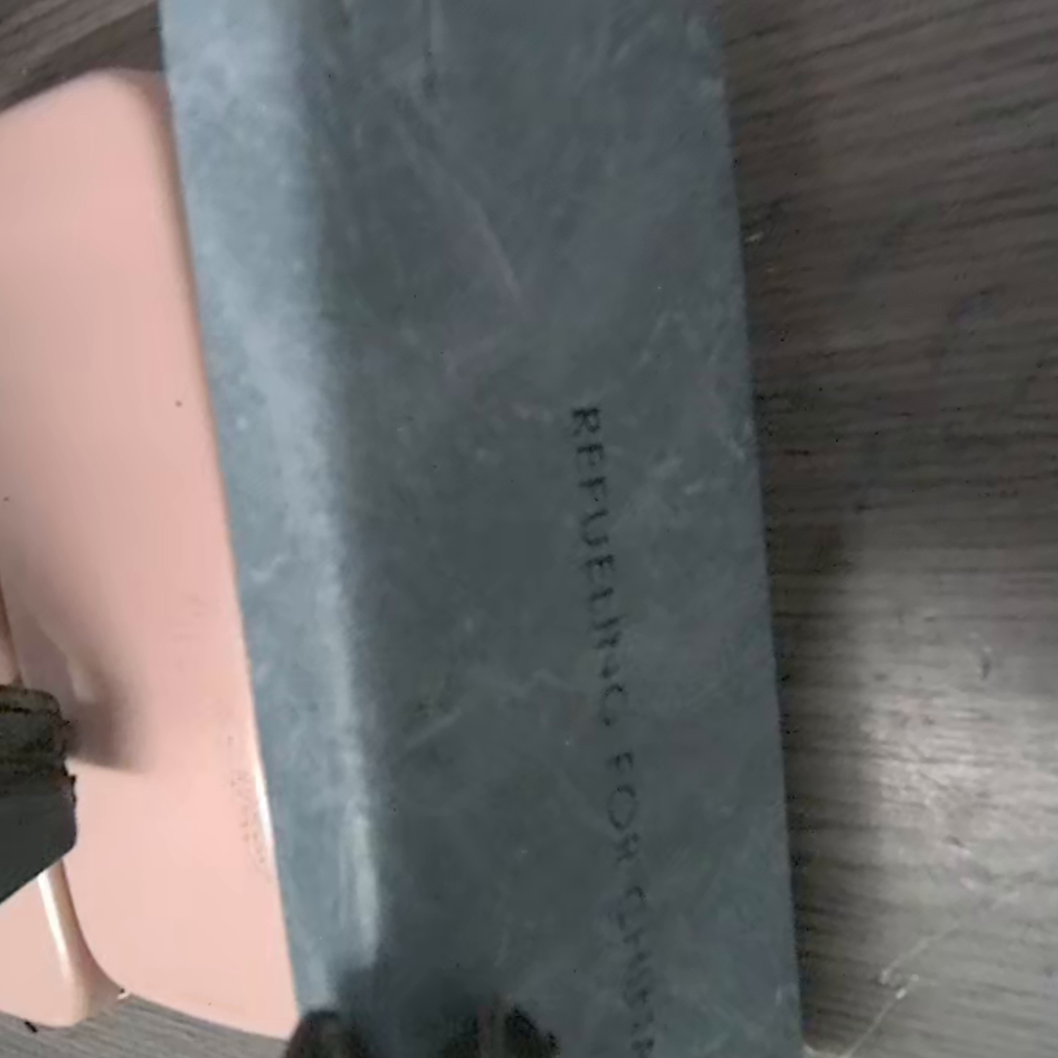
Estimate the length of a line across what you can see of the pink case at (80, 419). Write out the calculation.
Actual size ~ 16.2 cm
Opposite edges: (34, 97), (165, 1003)
Apparent size = sqrt((165 - 34)**2 + (1003 - 97)**2) = 915 px
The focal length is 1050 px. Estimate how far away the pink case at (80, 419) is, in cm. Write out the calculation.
Depth = focal length * actual size / apparent size = 1050 * 16.2 / 915 = 18.6 cm
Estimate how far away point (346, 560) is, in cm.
8.8
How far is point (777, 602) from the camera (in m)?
0.154
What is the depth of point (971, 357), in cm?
13.3
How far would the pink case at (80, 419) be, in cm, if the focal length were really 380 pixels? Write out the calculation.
Depth = focal length * actual size / apparent size = 380 * 16.2 / 915 = 6.7 cm
